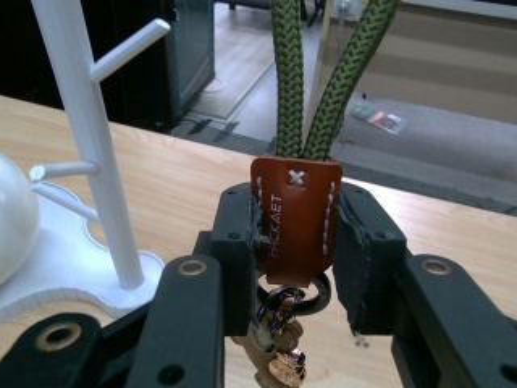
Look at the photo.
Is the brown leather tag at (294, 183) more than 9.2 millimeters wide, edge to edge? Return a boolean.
True
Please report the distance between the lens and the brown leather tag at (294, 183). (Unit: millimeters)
91 millimeters
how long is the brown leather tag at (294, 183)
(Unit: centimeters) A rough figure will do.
3 centimeters
